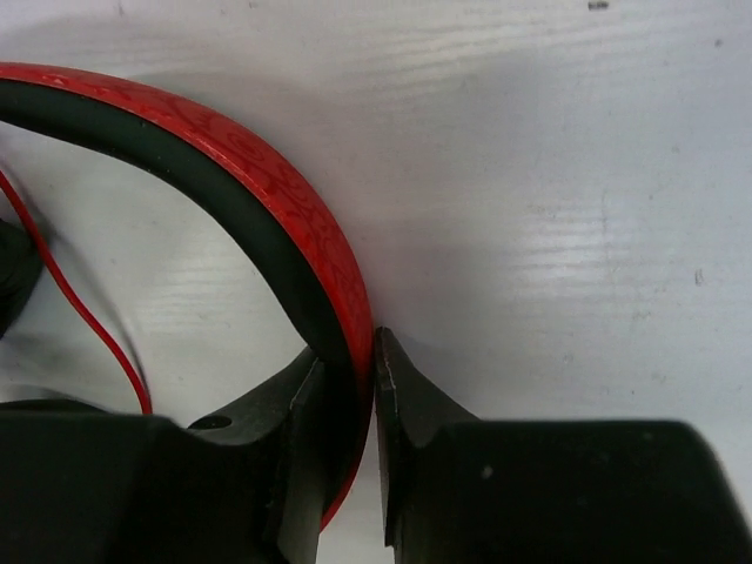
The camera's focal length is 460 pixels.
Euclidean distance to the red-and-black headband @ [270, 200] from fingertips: 0.060 meters.
